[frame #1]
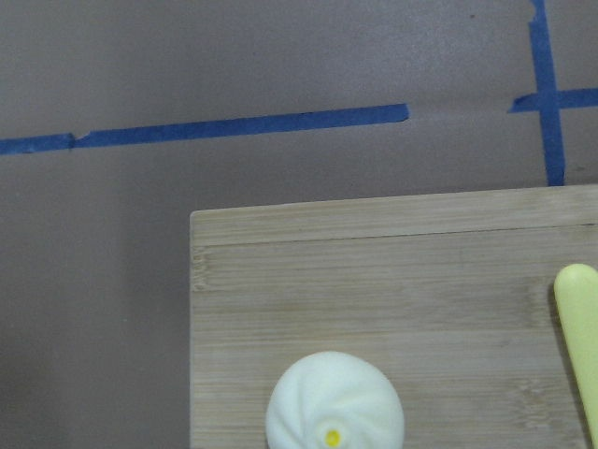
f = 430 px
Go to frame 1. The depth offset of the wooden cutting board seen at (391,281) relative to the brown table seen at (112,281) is -3.4 cm.
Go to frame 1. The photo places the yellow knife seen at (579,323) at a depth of 19.0 cm.
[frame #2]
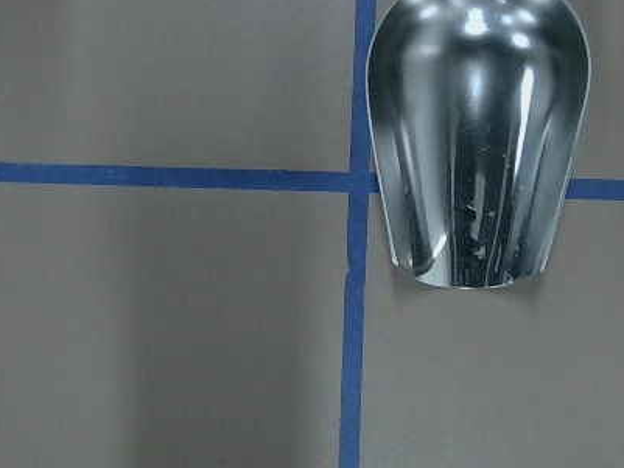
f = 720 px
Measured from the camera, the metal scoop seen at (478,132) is 30.2 cm away.
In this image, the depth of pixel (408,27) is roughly 30.1 cm.
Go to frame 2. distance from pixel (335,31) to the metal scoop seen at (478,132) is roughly 9.7 cm
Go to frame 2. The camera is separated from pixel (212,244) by 36.1 cm.
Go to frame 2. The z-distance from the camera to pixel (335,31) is 35.2 cm.
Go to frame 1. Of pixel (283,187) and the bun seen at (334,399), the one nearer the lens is the bun seen at (334,399).
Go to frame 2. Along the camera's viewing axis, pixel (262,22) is 35.5 cm out.
